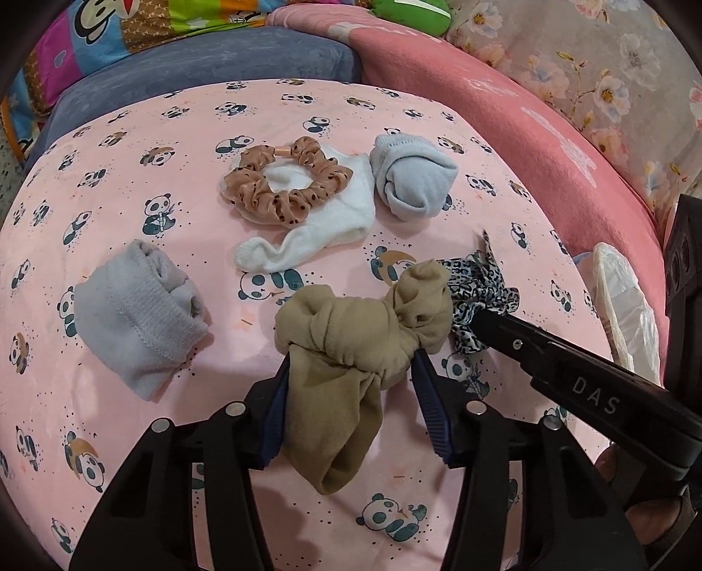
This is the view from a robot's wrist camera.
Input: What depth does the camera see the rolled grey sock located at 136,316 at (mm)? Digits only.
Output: 76
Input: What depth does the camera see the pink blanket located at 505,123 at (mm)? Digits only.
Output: 356
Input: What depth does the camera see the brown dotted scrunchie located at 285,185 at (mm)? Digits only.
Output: 144
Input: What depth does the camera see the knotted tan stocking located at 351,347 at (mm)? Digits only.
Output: 98
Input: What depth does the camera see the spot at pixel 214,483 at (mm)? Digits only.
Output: 45
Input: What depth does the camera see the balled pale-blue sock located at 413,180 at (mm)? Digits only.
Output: 147
